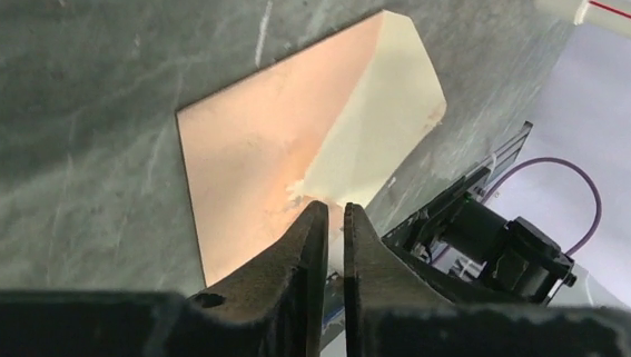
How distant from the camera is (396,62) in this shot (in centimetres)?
25.2

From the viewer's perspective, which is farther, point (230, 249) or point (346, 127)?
point (346, 127)

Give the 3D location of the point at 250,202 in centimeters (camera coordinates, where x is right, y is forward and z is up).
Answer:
(-2.9, 22.6, -1.1)

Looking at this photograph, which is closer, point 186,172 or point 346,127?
point 186,172

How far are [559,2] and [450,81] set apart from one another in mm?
108

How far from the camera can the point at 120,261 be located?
0.183 meters

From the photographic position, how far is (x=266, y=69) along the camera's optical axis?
0.183 meters

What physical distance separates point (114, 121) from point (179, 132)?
26 mm

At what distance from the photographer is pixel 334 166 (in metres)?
0.271

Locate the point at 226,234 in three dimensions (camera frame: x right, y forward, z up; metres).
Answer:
(-0.040, 0.225, -0.025)

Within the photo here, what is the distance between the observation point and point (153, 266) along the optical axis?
0.652ft

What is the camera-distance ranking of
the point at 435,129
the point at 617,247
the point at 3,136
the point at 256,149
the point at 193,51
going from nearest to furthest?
the point at 3,136, the point at 193,51, the point at 256,149, the point at 435,129, the point at 617,247

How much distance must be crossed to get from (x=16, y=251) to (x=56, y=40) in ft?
0.212

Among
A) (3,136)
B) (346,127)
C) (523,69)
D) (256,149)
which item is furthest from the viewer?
(523,69)

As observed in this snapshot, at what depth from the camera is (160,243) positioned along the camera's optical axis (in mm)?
195

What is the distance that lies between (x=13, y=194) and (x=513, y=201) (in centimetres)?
80.7

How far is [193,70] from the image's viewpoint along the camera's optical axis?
0.515 ft

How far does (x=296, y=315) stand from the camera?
0.078 meters

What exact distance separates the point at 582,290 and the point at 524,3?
0.297 m

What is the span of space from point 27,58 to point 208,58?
0.054 metres

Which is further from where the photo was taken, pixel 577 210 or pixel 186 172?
pixel 577 210

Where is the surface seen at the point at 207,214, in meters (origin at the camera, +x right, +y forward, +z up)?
(-0.045, 0.206, -0.015)

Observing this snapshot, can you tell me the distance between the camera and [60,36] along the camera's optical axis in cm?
12.0
